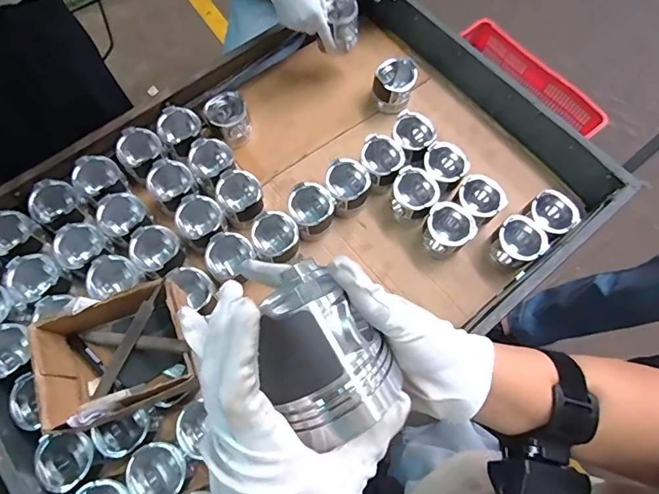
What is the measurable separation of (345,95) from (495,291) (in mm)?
513

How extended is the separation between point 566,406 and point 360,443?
15.2 centimetres

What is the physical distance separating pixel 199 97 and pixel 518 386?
0.824 m

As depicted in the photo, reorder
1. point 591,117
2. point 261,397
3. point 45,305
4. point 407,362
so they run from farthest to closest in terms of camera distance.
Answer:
point 591,117 > point 45,305 > point 407,362 > point 261,397

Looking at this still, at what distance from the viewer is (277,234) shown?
2.752 feet

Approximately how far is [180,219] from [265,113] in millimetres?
310

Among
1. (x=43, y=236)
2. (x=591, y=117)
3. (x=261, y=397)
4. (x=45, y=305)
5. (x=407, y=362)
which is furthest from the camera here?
(x=591, y=117)

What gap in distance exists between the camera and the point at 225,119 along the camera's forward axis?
91.1 cm

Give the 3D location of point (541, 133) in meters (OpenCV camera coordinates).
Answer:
(0.440, -0.237, 0.915)

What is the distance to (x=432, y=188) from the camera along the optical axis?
32.64 inches

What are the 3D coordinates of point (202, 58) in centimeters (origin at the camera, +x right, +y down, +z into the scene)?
(-56.3, -83.8, 195.3)

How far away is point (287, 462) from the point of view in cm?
21.6

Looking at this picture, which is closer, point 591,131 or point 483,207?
point 483,207

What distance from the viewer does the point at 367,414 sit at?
260 mm

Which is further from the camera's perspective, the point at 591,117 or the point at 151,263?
the point at 591,117

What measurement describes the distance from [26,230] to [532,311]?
4.260 ft

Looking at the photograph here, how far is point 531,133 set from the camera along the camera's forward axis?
0.943 m

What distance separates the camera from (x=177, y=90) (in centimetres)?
87.5

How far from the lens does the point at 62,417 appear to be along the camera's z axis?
1.908 ft

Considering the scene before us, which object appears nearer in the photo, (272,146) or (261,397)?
(261,397)

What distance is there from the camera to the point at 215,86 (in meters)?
0.905

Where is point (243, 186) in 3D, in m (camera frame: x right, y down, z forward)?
(-0.164, -0.116, 0.841)

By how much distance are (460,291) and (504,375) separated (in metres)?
0.575
